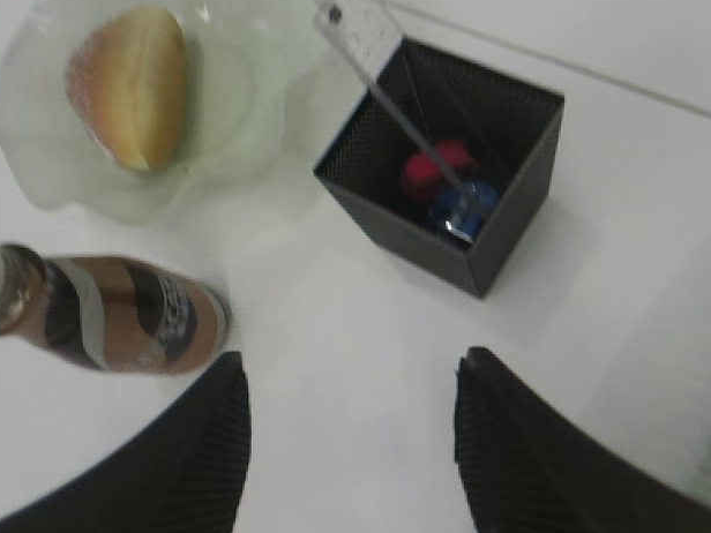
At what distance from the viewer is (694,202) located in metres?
0.284

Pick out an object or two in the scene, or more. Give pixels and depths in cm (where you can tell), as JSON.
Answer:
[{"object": "clear ruler", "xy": [369, 55]}, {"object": "plate", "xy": [231, 102], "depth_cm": 37.6}]

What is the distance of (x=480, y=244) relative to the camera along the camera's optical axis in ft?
0.678

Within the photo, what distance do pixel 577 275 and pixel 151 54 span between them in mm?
274

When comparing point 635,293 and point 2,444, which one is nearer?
point 635,293

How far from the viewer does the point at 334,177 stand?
0.767ft

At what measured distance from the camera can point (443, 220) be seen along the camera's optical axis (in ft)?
0.946

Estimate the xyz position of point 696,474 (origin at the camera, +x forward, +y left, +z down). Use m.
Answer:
(0.257, -0.152, 0.093)

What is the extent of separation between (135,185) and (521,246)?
0.234 m

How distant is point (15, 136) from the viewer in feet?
1.161

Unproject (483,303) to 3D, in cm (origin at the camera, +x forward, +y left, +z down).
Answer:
(29.8, -6.7, 2.0)

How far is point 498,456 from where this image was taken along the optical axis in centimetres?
9.3

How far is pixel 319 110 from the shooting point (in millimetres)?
355

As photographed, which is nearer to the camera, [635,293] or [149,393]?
[635,293]

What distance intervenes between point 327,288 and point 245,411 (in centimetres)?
20.9

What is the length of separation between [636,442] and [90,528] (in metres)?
0.262

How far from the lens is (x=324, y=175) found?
229 millimetres

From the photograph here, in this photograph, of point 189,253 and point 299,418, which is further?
point 189,253
